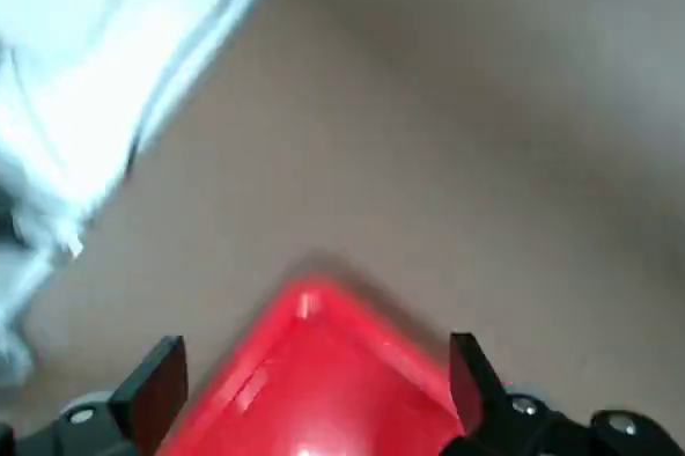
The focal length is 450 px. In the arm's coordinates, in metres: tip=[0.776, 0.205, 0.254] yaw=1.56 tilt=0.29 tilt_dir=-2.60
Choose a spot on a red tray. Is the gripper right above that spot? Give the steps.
Red tray: pixel (324, 381)
Where the gripper would land: (382, 277)
Error right in the image ≈ -0.051 m
Error up in the image ≈ -0.090 m
Image right, in the arm's axes = (cos(yaw), sin(yaw)) = (cos(1.56), sin(1.56)) = (0.011, 1.000)
Image up, in the arm's axes = (-sin(yaw), cos(yaw)) = (-1.000, 0.011)
Move = error right × image right + error up × image up = -0.051 × (0.011, 1.000) + (-0.090) × (-1.000, 0.011) = (0.089, -0.052) m
Goal = tip + move = (0.776, 0.205) + (0.089, -0.052) = (0.865, 0.153) m
Length of the move = √(0.089² + (-0.052)²) = 0.103 m
Lined up (within 0.02 m)? 0.103 ≥ 0.02, so no
